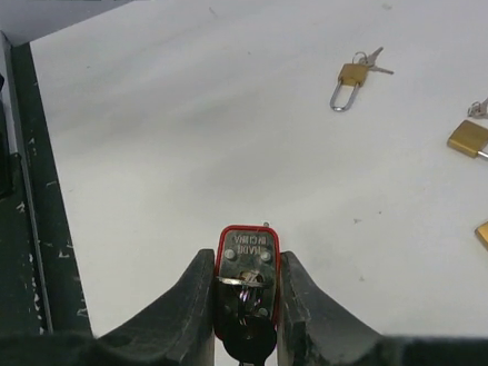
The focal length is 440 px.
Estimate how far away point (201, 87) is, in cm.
57.0
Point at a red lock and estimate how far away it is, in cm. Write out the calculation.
Position in the image: (247, 251)
Edge pixels: (246, 316), (249, 224)
Size in pixels = sqrt((249 - 246)^2 + (316 - 224)^2) = 92 px
Real size ≈ 2.7 cm
Depth = focal length * real size / size in pixels = 440 * 2.7 / 92 = 12.9 cm
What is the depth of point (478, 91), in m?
0.486
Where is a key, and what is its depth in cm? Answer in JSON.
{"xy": [249, 344], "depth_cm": 12.1}
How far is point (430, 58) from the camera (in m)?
0.531
